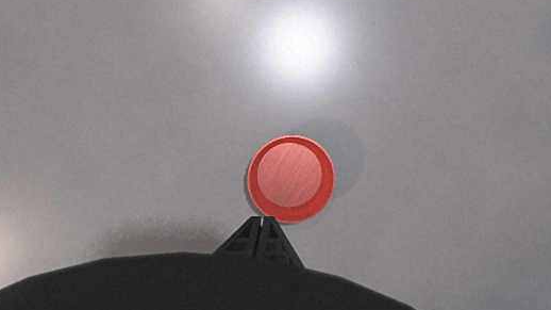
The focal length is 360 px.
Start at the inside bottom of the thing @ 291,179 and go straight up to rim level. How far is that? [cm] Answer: 1.8 cm
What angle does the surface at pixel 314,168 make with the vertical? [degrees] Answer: 89 deg
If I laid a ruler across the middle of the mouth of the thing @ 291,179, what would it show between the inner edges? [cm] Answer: 5.8 cm
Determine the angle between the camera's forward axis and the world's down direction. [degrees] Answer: 7 deg
